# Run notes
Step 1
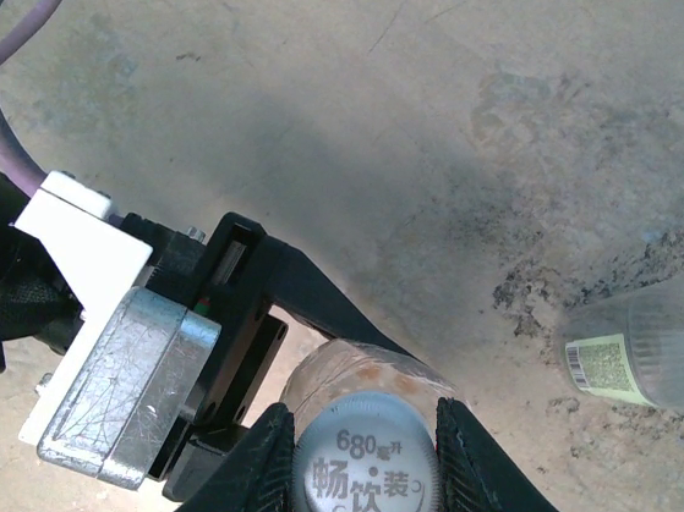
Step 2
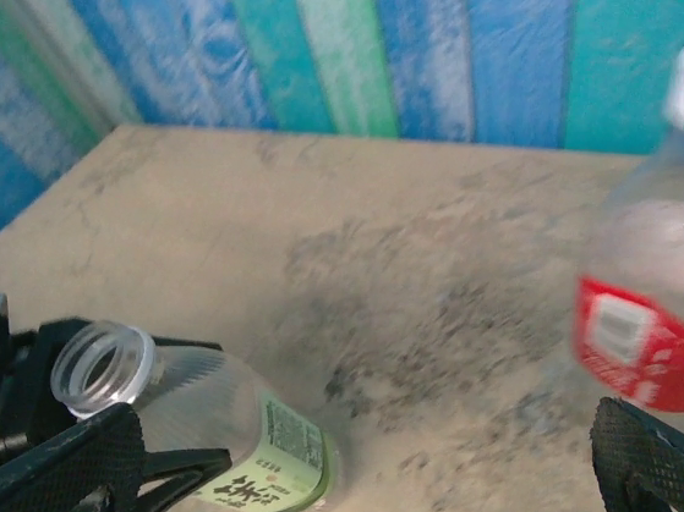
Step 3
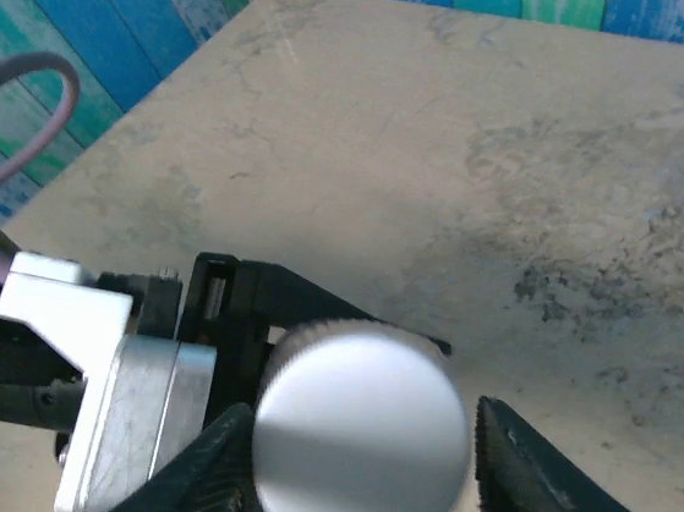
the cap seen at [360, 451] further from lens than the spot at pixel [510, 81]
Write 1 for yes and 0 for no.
0

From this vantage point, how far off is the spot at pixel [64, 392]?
185 millimetres.

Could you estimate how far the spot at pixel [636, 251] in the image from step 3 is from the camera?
359 millimetres.

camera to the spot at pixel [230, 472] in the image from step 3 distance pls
78 millimetres.

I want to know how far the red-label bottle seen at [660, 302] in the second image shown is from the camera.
177 millimetres.

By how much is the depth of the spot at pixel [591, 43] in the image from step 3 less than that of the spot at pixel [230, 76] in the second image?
164 millimetres.

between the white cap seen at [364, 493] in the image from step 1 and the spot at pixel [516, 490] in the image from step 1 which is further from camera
The white cap seen at [364, 493] in the image from step 1.

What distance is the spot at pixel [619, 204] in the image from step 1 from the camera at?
355 millimetres.

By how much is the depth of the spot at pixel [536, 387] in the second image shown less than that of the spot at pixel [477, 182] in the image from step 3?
103 millimetres.

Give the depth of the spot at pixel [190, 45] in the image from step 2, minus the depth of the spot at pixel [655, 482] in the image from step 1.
343 millimetres.

